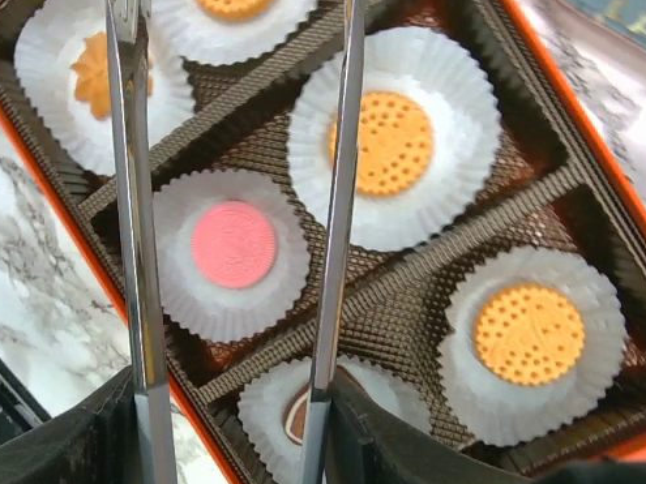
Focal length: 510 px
Input: Is a rightward move in the image the correct choice for getting from the white paper cup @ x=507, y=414 to the pink cookie?
Output: no
Input: Counting pixel rows from the top of the image, which of the pink cookie or the white paper cup has the higher row index?
Output: the white paper cup
Input: After a horizontal flip of the picture, which one should I tell a viewer is the leftmost, the white paper cup or the pink cookie?
Output: the white paper cup
